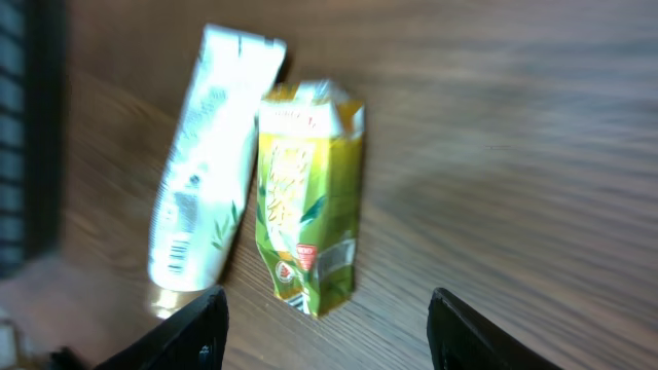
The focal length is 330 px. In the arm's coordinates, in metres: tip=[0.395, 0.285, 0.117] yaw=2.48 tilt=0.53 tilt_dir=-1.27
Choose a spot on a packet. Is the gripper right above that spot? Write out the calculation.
Packet: pixel (309, 114)
Spot straight below the gripper: (415, 215)
Offset right in the picture ≈ -0.053 m
Offset up in the picture ≈ 0.060 m
Picture right, in the arm's axes = (cos(yaw), sin(yaw)) = (cos(2.48), sin(2.48)) = (-0.789, 0.614)
Picture up, in the arm's axes = (-sin(yaw), cos(yaw)) = (-0.614, -0.789)
Move = offset right × picture right + offset up × picture up = -0.053 × (-0.789, 0.614) + 0.060 × (-0.614, -0.789) = (0.005, -0.080) m
New position = tip + move = (0.395, 0.285) + (0.005, -0.080) = (0.400, 0.205) m
Length of the move = √(0.005² + (-0.080)²) = 0.080 m
Lined up (within 0.02 m)? 0.080 ≥ 0.02, so no
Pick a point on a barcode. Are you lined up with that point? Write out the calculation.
Barcode: pixel (179, 246)
Spot straight below the gripper: (415, 215)
Offset right in the picture ≈ -0.155 m
Offset up in the picture ≈ -0.030 m
Picture right, in the arm's axes = (cos(yaw), sin(yaw)) = (cos(2.48), sin(2.48)) = (-0.789, 0.614)
Picture up, in the arm's axes = (-sin(yaw), cos(yaw)) = (-0.614, -0.789)
Move = offset right × picture right + offset up × picture up = -0.155 × (-0.789, 0.614) + (-0.030) × (-0.614, -0.789) = (0.141, -0.072) m
New position = tip + move = (0.395, 0.285) + (0.141, -0.072) = (0.536, 0.213) m
Length of the move = √(0.141² + (-0.072)²) = 0.158 m
Lined up (within 0.02 m)? 0.158 ≥ 0.02, so no
